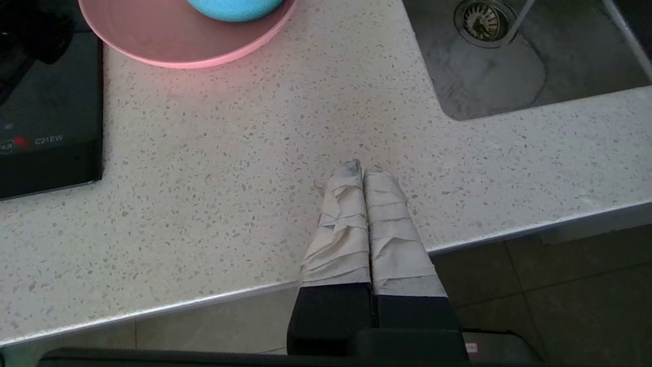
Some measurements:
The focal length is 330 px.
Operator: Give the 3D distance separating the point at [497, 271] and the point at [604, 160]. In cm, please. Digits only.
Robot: 88.6
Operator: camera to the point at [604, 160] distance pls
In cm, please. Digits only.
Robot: 27.9
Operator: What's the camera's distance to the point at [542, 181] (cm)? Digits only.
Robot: 27.2
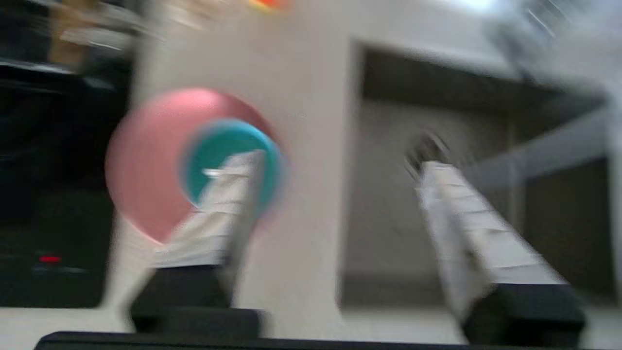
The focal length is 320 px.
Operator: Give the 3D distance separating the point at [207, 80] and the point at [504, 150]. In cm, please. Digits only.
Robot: 73.7
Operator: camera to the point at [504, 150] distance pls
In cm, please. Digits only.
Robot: 80.4
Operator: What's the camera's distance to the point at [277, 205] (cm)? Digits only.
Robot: 42.9
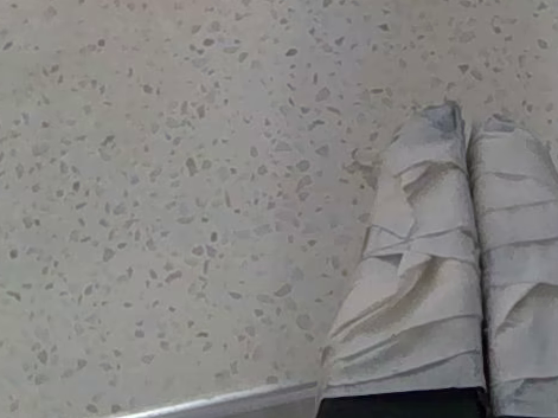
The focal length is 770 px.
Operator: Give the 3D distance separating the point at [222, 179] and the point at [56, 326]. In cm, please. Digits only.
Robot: 7.3
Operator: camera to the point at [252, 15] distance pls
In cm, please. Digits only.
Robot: 28.8
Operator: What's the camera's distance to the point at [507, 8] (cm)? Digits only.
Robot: 27.6
